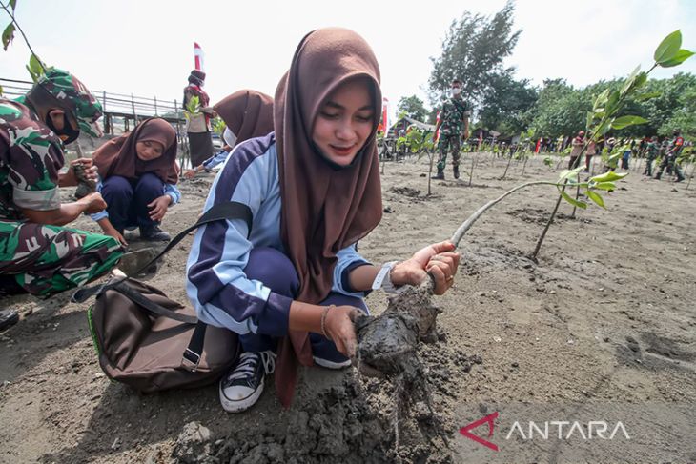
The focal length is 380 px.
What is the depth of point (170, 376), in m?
0.897
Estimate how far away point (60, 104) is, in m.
1.314
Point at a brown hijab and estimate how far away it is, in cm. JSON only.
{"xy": [319, 182], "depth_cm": 92.6}
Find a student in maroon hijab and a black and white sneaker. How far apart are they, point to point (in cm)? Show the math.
Student in maroon hijab: pixel (301, 225), depth ≈ 91.2 cm
Black and white sneaker: pixel (246, 380), depth ≈ 93.5 cm
Difference in the image plane ≈ 40.9 cm
Depth difference = 93.5 − 91.2 = 2.3 cm
Distance = √(difference in the image plane² + depth difference²) = √(40.9² + 2.3²) = 41.0 cm
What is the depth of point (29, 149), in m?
1.094
